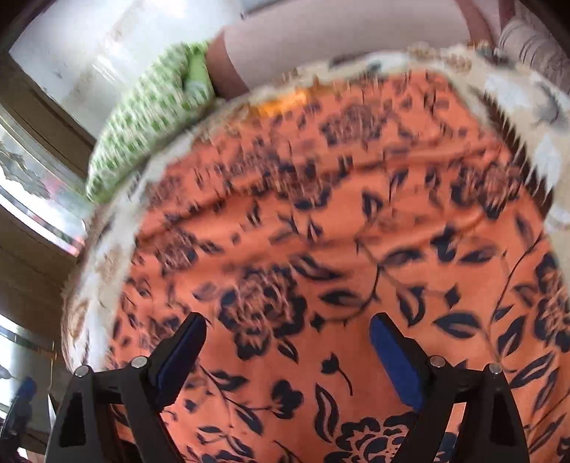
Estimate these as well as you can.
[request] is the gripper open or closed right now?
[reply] open
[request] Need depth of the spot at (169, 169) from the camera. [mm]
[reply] 382 mm
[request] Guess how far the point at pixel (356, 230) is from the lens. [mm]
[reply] 178 mm
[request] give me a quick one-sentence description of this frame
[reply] A two-fingered gripper is over a bed with an orange, dark-flowered cloth spread on it, with a padded headboard and a green patterned pillow behind.
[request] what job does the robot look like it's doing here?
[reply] probably spreading or folding a cloth on a bed
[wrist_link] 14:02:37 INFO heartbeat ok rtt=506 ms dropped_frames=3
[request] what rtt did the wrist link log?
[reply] 506 ms
